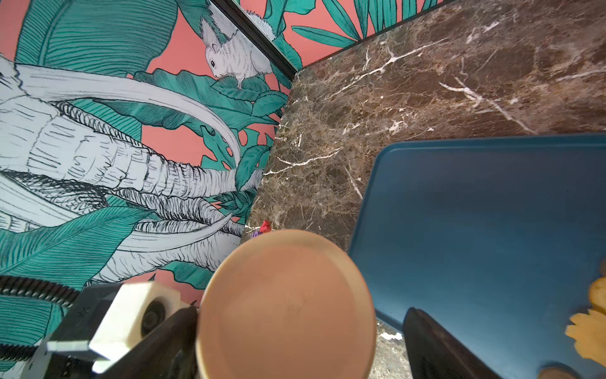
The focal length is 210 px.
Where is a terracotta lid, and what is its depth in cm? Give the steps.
Pixel: (287, 321)
Endpoints: (200, 304), (372, 304)
Size in pixels = 372 - 200 = 172 px
True size ≈ 7.7 cm
Distance = focal length * true size / size in pixels = 210 * 7.7 / 172 = 9.4 cm
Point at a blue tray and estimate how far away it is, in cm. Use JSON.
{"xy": [478, 242], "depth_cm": 26.8}
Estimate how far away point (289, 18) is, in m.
0.590
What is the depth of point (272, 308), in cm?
9.5
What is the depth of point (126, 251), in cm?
50.2
